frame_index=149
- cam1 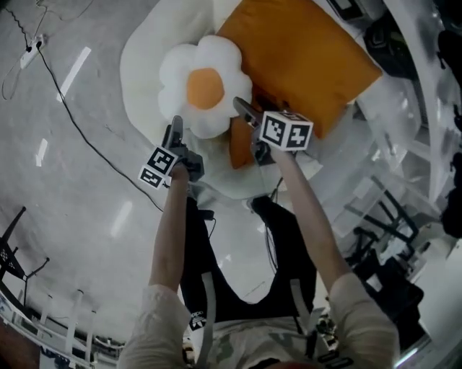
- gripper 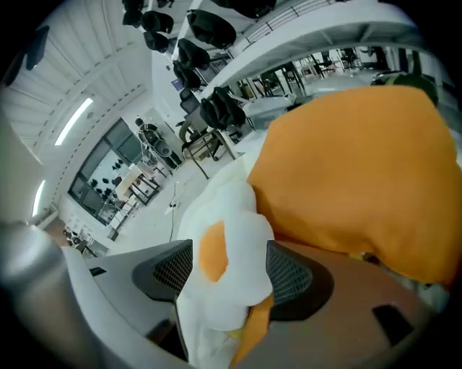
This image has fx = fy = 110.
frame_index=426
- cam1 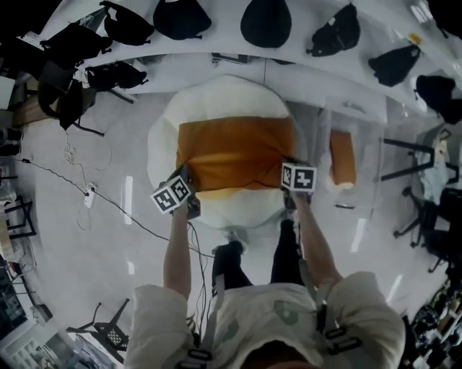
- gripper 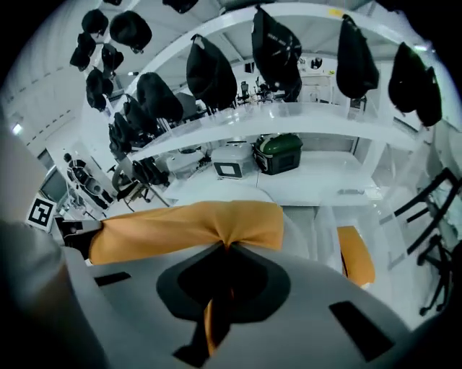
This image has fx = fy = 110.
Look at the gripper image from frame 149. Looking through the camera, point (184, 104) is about 1.36 metres away.
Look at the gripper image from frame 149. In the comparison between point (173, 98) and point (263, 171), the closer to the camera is point (263, 171).
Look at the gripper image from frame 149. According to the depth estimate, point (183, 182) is 1.54 metres from the camera.
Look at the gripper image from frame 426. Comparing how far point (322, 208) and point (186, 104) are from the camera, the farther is point (186, 104).
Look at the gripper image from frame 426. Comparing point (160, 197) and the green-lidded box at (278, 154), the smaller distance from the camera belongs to the green-lidded box at (278, 154).
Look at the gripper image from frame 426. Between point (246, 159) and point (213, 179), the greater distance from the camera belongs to point (213, 179).
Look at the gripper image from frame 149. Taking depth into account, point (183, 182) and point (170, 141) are 2.05 metres apart.
